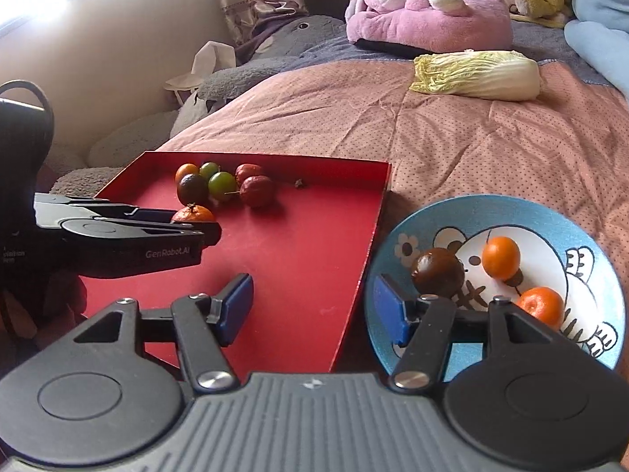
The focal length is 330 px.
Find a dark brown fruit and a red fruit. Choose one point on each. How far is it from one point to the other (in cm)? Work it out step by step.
Dark brown fruit: pixel (437, 272), depth ≈ 21.4 cm
Red fruit: pixel (247, 170), depth ≈ 34.5 cm
Gap across the image ≈ 17.6 cm
Depth gap = 34.5 − 21.4 = 13.1 cm
Distance = √(gap across the image² + depth gap²) = √(17.6² + 13.1²) = 21.9 cm
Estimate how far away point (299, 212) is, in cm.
32.3
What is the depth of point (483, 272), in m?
0.24
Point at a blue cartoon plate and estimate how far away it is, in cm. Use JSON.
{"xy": [562, 260], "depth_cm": 21.8}
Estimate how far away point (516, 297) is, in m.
0.21
